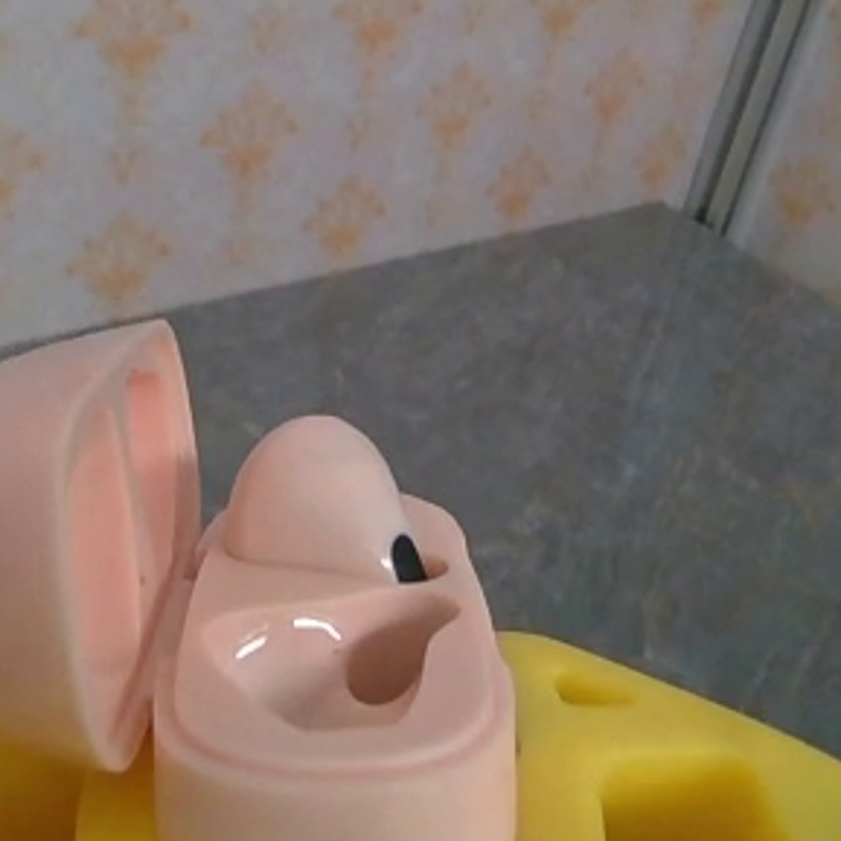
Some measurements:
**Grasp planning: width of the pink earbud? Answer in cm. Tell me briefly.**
About 1.2 cm.

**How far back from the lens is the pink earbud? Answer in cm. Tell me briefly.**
Looks like 8.0 cm.

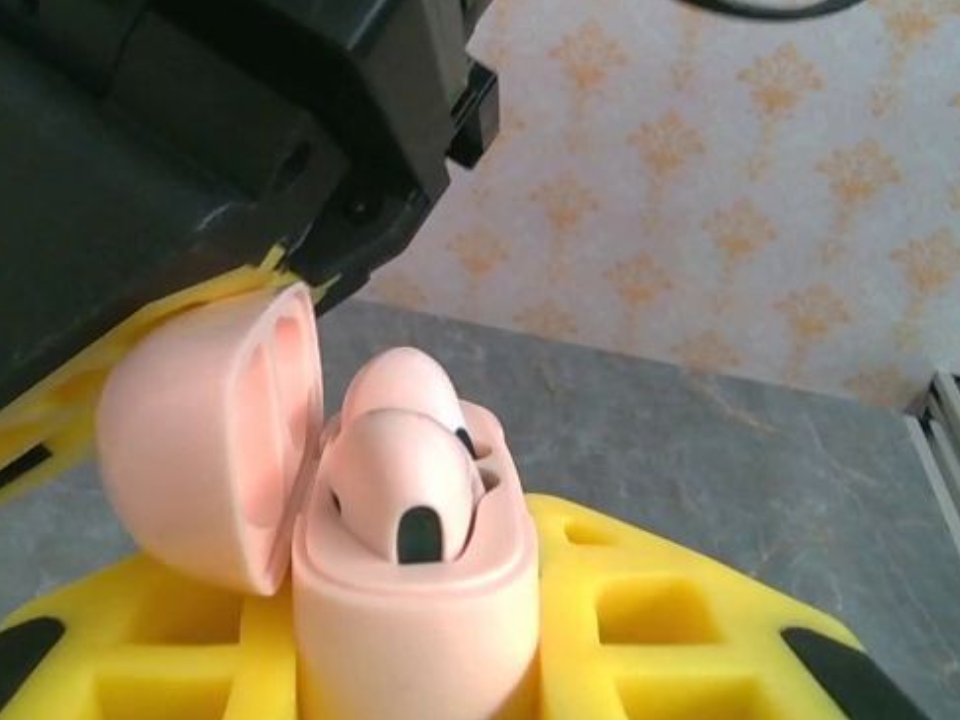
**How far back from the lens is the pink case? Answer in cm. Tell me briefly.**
Looks like 5.7 cm.

